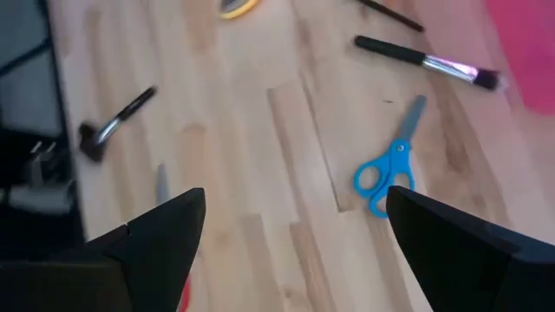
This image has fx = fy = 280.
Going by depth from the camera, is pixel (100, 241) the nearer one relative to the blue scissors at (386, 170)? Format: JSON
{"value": true}
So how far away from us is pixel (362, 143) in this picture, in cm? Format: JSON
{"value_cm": 29.5}
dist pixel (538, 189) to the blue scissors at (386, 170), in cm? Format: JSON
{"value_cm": 12.6}
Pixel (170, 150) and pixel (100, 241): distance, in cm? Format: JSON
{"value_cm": 32.2}
